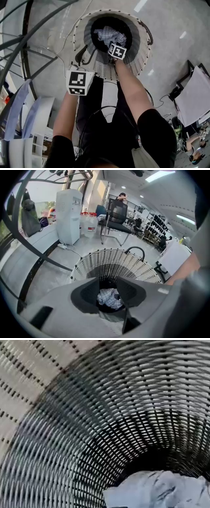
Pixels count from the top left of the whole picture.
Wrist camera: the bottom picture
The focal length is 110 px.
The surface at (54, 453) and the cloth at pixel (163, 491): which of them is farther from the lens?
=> the surface at (54, 453)
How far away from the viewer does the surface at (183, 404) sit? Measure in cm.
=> around 15.4 cm
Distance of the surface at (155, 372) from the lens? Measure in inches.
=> around 6.2 in
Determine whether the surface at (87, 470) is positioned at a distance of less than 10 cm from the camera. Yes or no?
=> no
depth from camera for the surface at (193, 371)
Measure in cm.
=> around 10.9 cm
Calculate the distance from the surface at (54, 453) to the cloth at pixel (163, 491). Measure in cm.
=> around 22.8 cm
